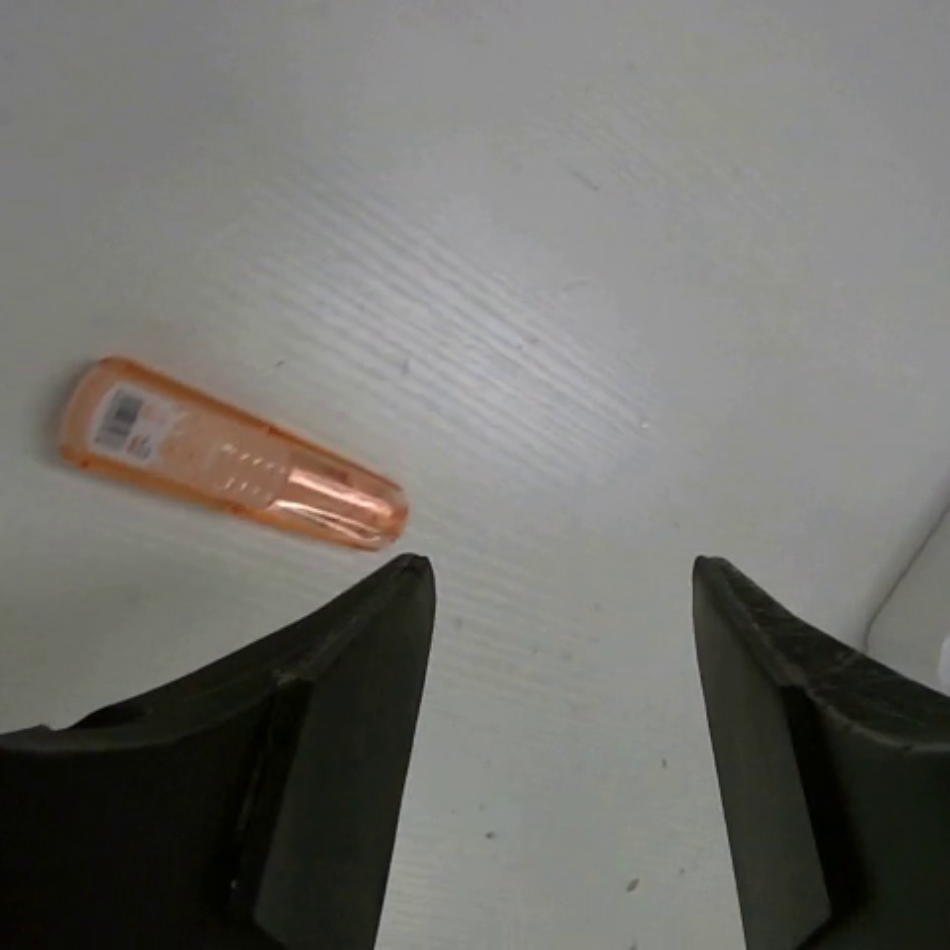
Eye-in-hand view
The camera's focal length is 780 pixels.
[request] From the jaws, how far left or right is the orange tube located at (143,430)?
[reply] 9.9 centimetres left.
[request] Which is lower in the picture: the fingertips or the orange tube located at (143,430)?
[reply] The fingertips.
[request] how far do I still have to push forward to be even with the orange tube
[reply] Approximately 4.2 centimetres.
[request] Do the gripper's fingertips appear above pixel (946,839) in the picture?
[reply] Yes.
